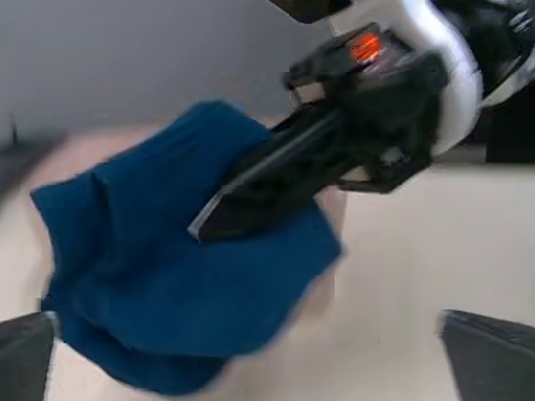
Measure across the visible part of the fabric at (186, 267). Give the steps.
Actual size ≈ 8.3 cm
Edge pixels: (114, 157), (244, 354)
Size in pixels = √((244 - 114)² + (354 - 157)²) = 236 px
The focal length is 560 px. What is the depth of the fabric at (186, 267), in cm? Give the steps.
Depth = focal length × actual size / size in pixels = 560 × 8.3 / 236 = 19.7 cm
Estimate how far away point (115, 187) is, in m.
0.184
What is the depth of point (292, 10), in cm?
22.8
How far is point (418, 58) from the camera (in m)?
0.204
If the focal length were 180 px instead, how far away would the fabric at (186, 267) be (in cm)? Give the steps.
Depth = focal length × actual size / size in pixels = 180 × 8.3 / 236 = 6.3 cm
